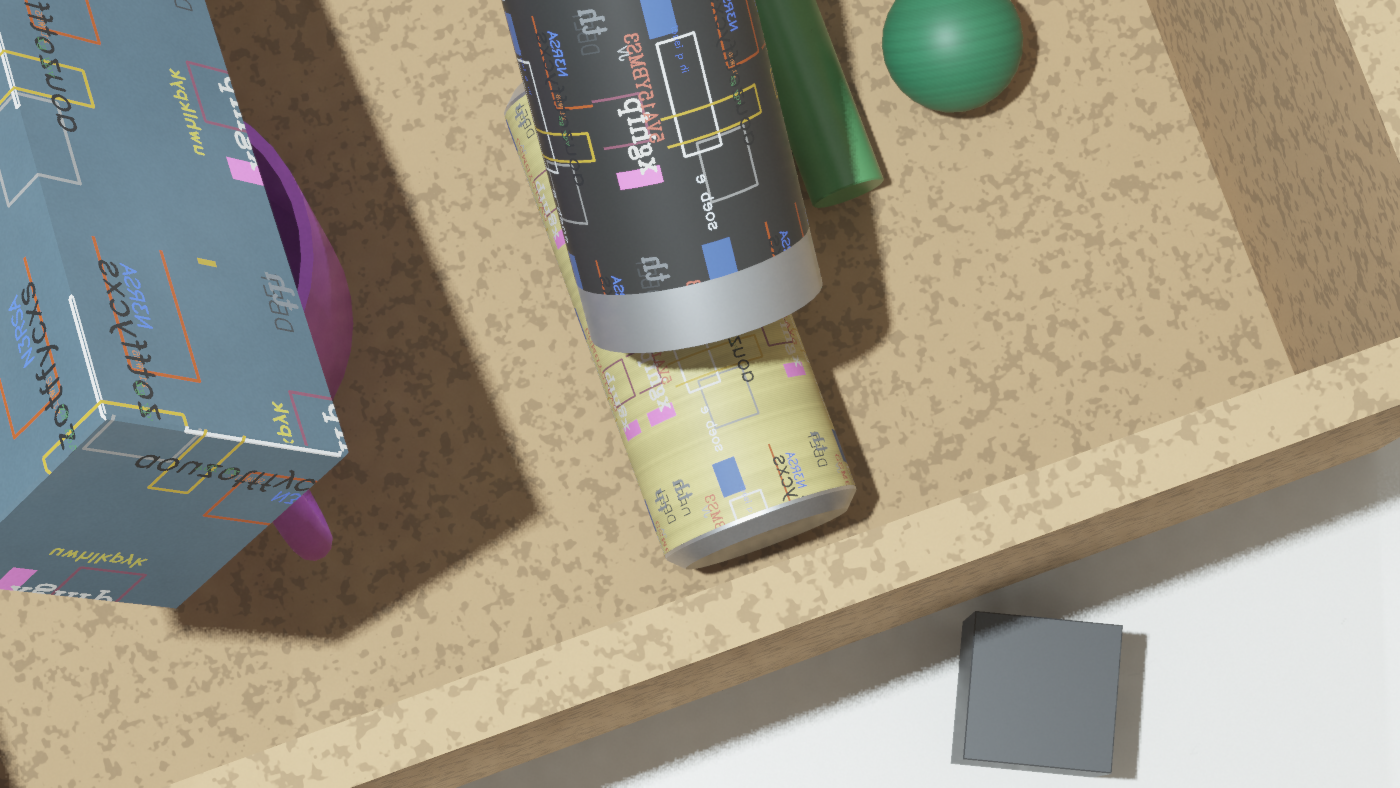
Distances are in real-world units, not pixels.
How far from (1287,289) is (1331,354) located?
2.8 centimetres

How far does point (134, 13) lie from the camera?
2.373 feet

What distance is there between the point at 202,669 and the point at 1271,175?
0.310 meters

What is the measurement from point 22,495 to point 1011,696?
0.280 metres

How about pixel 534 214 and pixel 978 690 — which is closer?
pixel 978 690

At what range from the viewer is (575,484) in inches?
34.12

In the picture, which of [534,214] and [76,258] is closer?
[76,258]

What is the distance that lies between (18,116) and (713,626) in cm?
18.3

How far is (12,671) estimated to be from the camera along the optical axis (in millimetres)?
858

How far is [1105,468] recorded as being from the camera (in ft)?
2.296

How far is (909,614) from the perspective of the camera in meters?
0.827

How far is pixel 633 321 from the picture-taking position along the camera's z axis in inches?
30.26

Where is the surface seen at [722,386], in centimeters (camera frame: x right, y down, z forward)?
(0.6, -0.2, 81.7)

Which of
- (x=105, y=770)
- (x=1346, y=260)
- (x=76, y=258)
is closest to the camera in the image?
(x=76, y=258)

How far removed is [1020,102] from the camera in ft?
2.896

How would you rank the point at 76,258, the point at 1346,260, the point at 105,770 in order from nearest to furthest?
the point at 76,258, the point at 1346,260, the point at 105,770

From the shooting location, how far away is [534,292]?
2.868 ft

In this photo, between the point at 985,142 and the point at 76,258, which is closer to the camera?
the point at 76,258

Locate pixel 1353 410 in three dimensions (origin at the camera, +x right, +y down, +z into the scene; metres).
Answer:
(0.143, 0.004, 0.702)

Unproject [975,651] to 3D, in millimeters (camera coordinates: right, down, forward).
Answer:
(71, 66, 826)

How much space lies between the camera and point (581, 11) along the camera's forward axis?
743 millimetres

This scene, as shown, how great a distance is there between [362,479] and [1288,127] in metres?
0.263

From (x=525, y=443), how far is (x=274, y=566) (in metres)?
0.075
